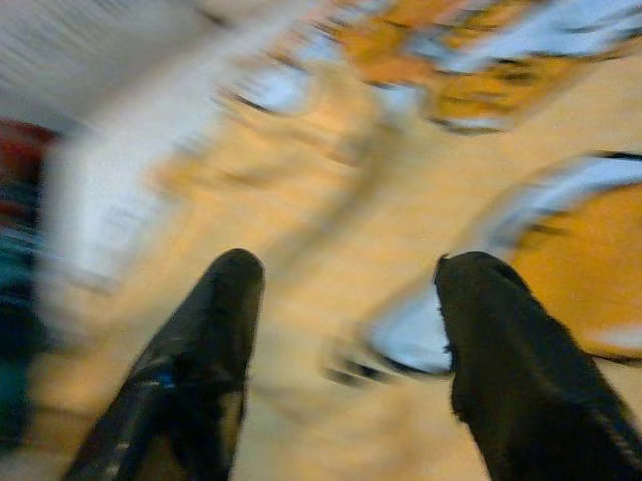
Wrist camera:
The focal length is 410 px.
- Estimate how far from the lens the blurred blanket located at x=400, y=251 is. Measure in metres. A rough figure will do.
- Its depth is about 0.27 m.
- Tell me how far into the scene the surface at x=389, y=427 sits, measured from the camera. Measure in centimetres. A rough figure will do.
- 20 cm or so.
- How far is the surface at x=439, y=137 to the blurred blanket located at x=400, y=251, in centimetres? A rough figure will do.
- The distance is about 13 cm.
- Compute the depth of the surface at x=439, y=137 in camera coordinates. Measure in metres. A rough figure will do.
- Roughly 0.34 m.
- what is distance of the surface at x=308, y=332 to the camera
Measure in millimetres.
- Maybe 262 mm.
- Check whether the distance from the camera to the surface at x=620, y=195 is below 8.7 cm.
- No.
